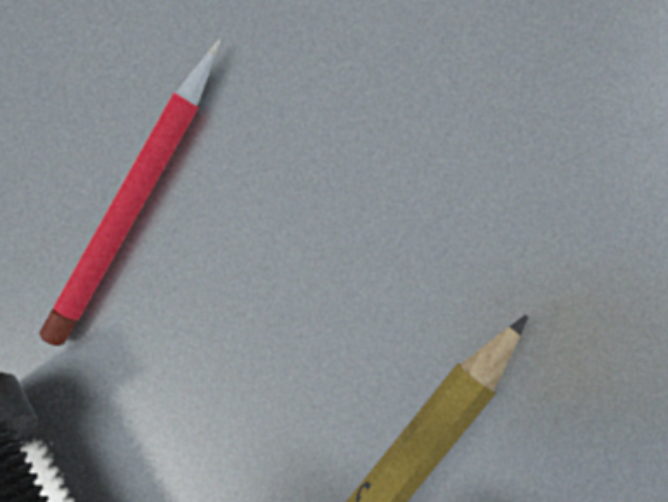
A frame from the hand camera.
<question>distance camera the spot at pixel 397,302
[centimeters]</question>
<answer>17.2 centimeters</answer>
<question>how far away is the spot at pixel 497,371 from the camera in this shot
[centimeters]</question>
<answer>15.6 centimeters</answer>
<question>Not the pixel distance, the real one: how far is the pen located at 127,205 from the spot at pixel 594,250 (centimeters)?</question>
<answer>11.5 centimeters</answer>
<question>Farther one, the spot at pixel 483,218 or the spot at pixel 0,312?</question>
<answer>the spot at pixel 0,312</answer>
